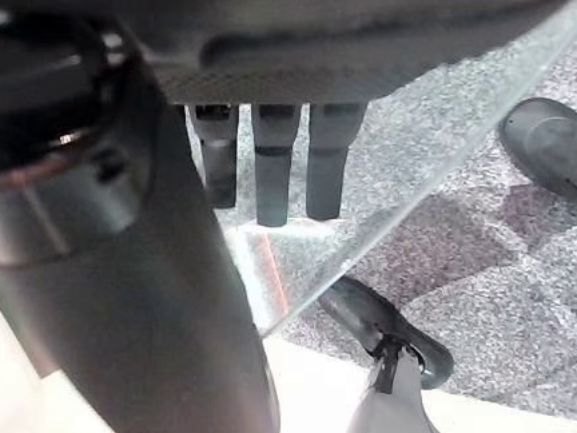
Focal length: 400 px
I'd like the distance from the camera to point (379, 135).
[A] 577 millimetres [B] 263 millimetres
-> A
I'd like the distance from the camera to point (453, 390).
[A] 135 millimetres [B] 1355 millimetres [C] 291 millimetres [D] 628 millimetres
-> D
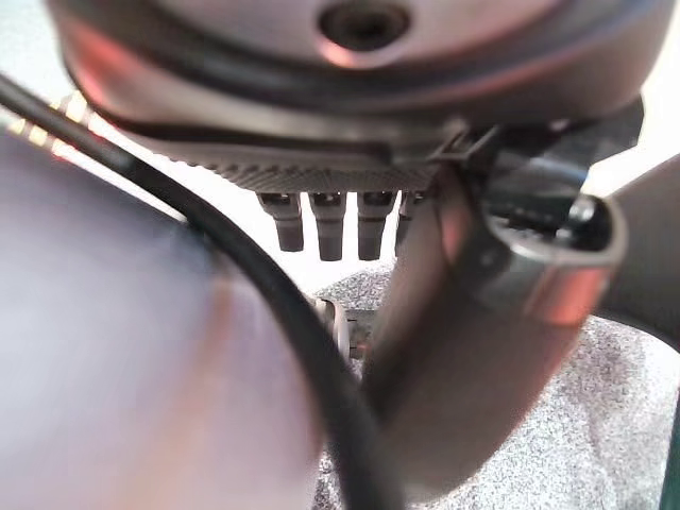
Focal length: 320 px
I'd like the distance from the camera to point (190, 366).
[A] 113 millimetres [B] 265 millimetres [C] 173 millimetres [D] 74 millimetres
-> D
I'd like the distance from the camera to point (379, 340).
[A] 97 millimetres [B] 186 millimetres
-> A
